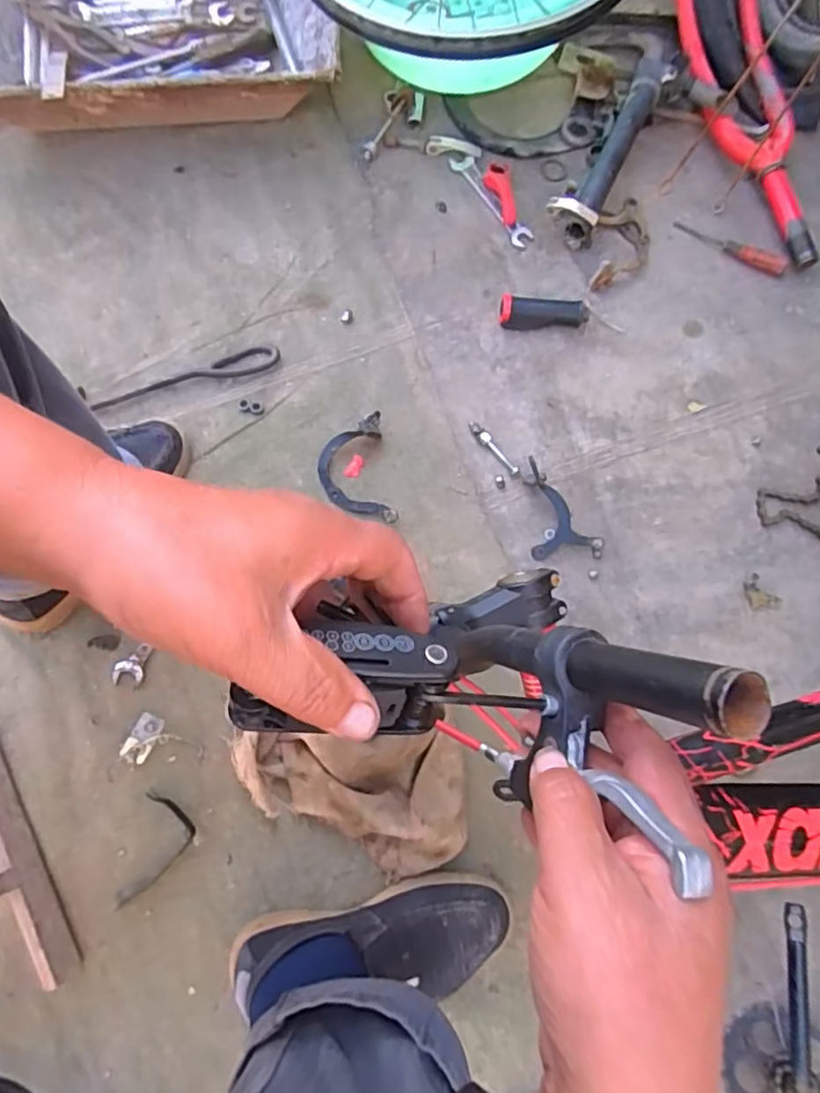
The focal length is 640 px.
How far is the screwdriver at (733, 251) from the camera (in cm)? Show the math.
Opposite edges: (675, 227), (790, 266)
True span across the view ≈ 15.0 cm
Apparent span = √((790 − 675)² + (266 − 227)²) = 121 px
Depth = focal length × true span / apparent span = 640 × 15.0 / 121 = 79.3 cm
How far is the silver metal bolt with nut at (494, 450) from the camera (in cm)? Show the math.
Opposite edges: (470, 423), (520, 476)
True span across the view ≈ 8.5 cm
Apparent span = √((520 − 470)² + (476 − 423)²) = 73 px
Depth = focal length × true span / apparent span = 640 × 8.5 / 73 = 74.5 cm
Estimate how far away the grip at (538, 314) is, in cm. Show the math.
Opposite edges: (499, 311), (588, 319)
True span across the view ≈ 10.8 cm
Apparent span = √((588 − 499)² + (319 − 311)²) = 89 px
Depth = focal length × true span / apparent span = 640 × 10.8 / 89 = 77.7 cm
